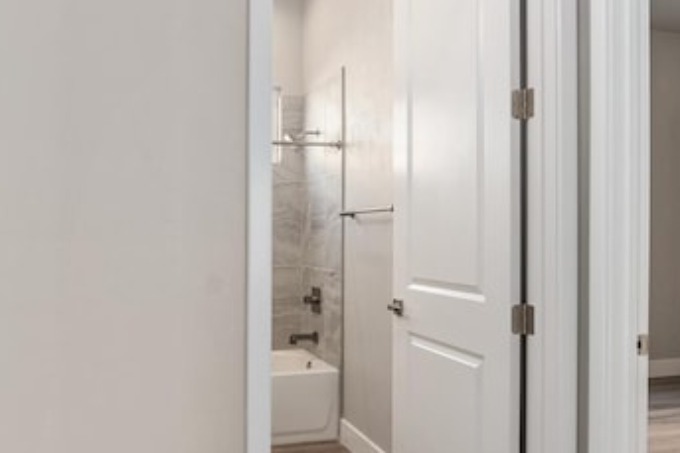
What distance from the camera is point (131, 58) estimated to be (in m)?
1.39

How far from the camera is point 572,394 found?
1.75 m

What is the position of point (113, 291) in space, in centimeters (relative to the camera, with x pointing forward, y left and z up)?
(136, 50, -14)

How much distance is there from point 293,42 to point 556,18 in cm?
298

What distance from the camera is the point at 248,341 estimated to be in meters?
1.46

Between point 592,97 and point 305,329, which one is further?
point 305,329

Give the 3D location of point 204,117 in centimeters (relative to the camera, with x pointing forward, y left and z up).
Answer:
(145, 32, 25)

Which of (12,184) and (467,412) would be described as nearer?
(12,184)

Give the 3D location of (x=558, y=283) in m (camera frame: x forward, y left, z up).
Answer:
(1.76, -0.59, -0.16)

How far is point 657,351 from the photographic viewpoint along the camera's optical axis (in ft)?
17.4

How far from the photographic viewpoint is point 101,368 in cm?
135

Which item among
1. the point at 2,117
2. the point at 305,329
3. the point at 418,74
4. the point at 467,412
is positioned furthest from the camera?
the point at 305,329

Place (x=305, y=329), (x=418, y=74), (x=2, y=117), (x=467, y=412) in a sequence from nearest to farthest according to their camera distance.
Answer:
1. (x=2, y=117)
2. (x=467, y=412)
3. (x=418, y=74)
4. (x=305, y=329)

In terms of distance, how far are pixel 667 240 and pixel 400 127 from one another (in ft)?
11.9

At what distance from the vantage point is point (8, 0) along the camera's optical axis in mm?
1302

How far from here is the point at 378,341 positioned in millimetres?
3195

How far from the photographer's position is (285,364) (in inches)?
158

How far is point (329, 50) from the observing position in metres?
4.00

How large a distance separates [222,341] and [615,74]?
3.88 ft

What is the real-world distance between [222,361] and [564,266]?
37.5 inches

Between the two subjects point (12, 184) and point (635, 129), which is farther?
point (635, 129)

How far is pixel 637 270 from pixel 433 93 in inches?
39.6

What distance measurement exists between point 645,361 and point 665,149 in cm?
416
